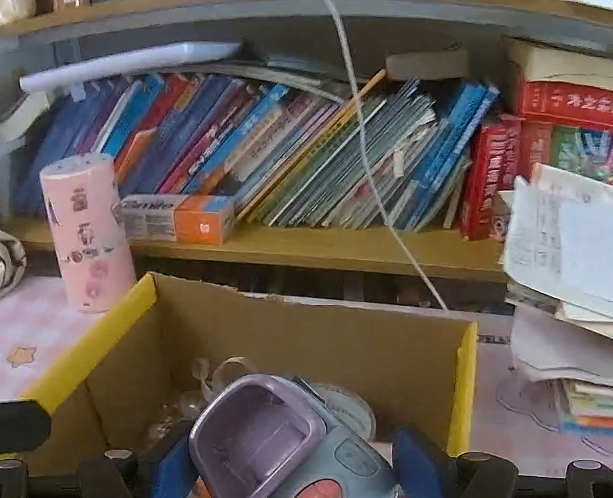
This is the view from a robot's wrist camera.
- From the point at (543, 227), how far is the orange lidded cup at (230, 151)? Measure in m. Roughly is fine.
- This photo doesn't show any orange lidded cup.
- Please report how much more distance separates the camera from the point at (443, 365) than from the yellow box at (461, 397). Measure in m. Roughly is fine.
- The extra depth of the point at (443, 365) over the yellow box at (461, 397) is 0.06 meters.
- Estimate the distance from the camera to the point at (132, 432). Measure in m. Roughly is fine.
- From the lens, the point at (132, 432) is about 0.35 meters away.
